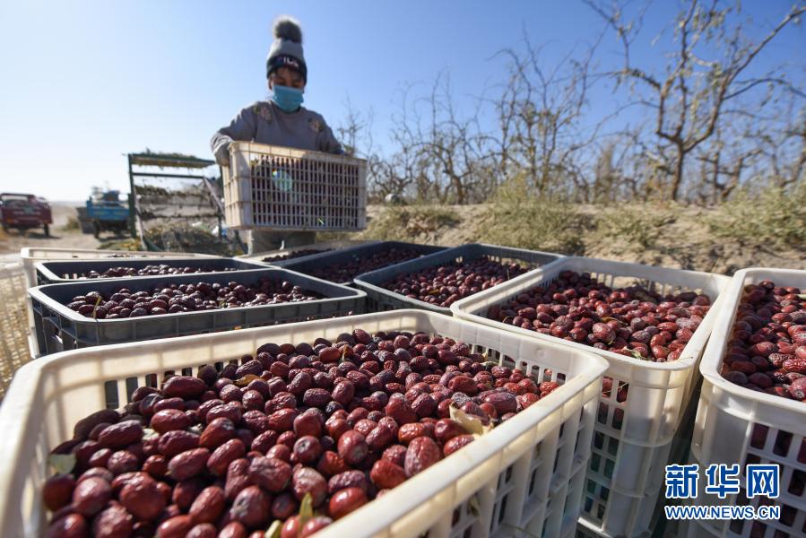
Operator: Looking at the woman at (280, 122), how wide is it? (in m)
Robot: 0.47 m
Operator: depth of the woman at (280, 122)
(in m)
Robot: 1.96 m
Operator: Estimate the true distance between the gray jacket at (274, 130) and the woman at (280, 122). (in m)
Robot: 0.05 m
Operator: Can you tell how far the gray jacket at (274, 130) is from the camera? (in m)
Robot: 1.94 m
